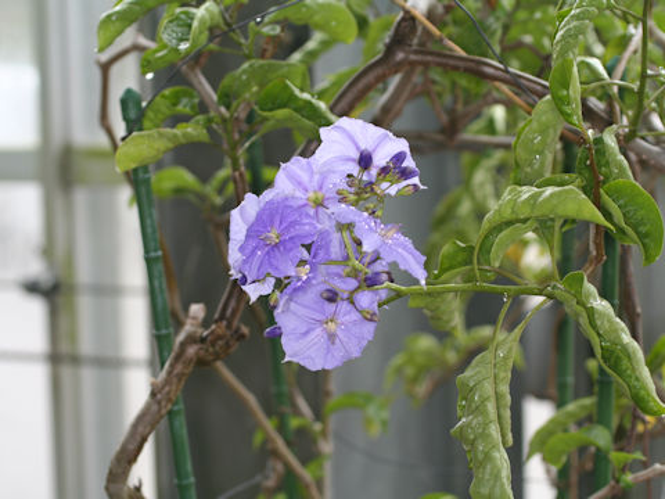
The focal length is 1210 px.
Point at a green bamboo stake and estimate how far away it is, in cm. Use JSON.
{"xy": [604, 376], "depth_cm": 82.6}
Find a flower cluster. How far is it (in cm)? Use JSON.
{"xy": [326, 243], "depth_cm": 59.9}
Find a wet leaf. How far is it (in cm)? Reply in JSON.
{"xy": [157, 144], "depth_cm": 71.6}
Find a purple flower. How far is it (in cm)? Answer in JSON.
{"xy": [238, 239], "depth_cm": 61.9}
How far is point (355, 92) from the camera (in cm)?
75.8
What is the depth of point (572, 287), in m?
0.605
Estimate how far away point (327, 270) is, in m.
0.602
